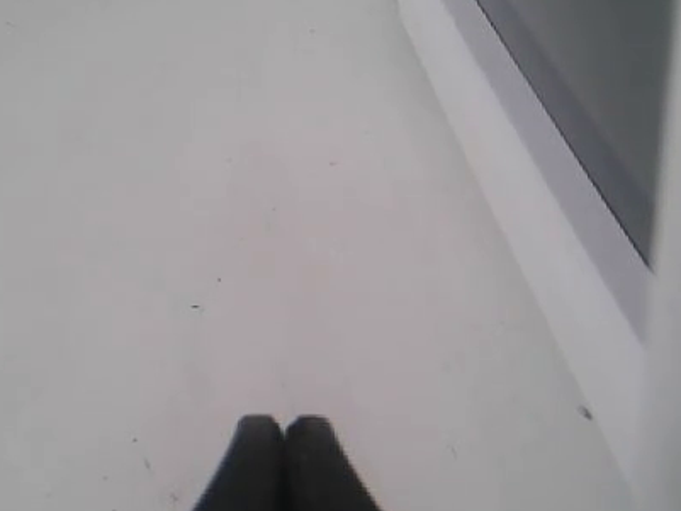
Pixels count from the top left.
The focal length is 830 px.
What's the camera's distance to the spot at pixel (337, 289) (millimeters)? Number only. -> 338
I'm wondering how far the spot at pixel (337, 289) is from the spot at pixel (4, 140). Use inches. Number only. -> 9.5
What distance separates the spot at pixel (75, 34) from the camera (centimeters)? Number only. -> 53.5
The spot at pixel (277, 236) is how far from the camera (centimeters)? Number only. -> 36.7
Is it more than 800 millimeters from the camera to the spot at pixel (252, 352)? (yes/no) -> No
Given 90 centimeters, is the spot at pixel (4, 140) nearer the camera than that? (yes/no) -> Yes
